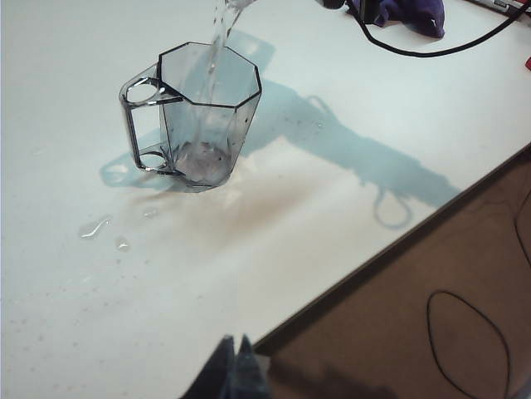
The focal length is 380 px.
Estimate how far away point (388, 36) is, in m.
0.633
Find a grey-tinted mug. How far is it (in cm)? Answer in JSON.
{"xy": [203, 115], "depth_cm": 28.5}
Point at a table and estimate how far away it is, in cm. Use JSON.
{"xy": [249, 249], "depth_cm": 32.5}
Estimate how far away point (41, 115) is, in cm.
36.4
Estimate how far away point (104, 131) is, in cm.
36.9
